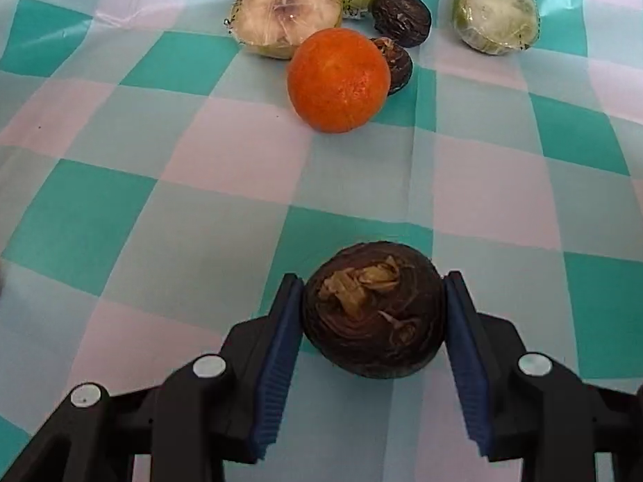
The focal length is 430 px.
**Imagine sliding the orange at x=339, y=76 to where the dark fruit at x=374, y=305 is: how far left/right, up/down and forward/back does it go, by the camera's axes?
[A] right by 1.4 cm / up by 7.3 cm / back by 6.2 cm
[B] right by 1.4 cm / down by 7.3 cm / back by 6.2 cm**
[B] right by 1.4 cm / down by 7.3 cm / back by 6.2 cm

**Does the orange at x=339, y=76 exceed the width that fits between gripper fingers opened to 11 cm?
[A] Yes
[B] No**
[B] No

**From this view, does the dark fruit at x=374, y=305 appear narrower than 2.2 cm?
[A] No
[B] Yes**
[A] No

